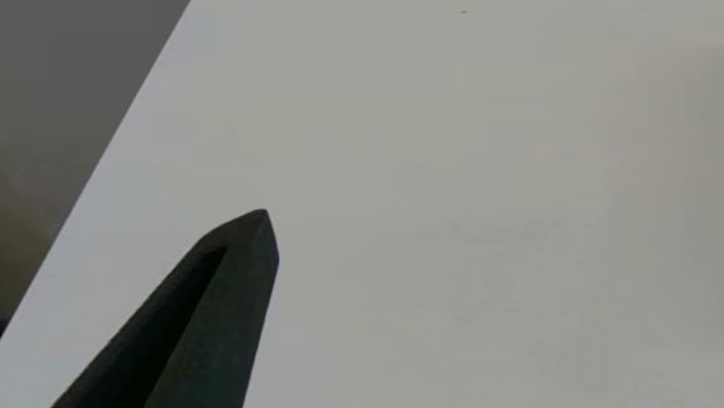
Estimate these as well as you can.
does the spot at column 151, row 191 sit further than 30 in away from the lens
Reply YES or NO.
NO

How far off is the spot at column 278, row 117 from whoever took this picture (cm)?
47.8 cm

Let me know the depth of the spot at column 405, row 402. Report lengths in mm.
327 mm

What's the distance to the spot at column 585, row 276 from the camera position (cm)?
35.4 cm

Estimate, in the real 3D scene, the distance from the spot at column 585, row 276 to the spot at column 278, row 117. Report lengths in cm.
20.0 cm

